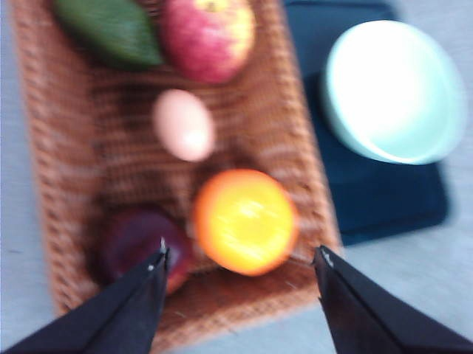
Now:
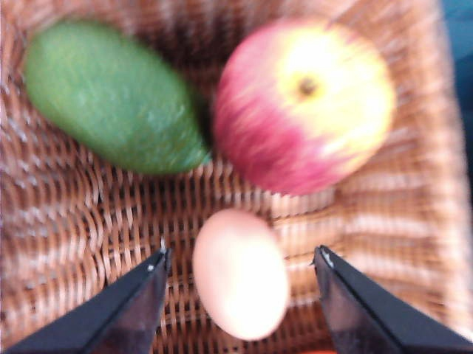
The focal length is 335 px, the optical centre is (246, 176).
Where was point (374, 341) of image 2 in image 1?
on the gripper
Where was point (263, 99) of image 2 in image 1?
[186, 6]
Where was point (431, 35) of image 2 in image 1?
out of view
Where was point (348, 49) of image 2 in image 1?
out of view
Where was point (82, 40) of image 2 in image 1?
out of view
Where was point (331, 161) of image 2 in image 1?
[224, 39]
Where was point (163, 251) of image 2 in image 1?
on the gripper
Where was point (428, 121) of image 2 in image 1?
[274, 34]
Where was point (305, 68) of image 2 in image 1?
out of view
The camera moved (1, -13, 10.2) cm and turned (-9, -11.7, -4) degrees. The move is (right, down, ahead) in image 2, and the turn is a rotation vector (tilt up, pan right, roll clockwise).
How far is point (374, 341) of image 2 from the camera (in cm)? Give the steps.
In image 1: it moves with the camera, so can't triangulate
Estimated depth ≈ 8.1 cm
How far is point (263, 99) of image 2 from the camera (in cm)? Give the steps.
In image 1: (186, 6)
Lens distortion: small
With the camera's turn undone = (186, 6) rotated by (9, 11.7, 4) degrees = (268, -66)
Shift in y = -66 − 99 = -165 px
Pixels from centre = -66 − 176 = -242 px
Depth = (focal length × move down − pixels from centre × move ahead) ÷ shift = (335 × (-13) − (-242) × 10.2) ÷ (-165) = (-4355 − (-2468.4)) ÷ (-165) = -1886.6 ÷ (-165) = 11.4 cm
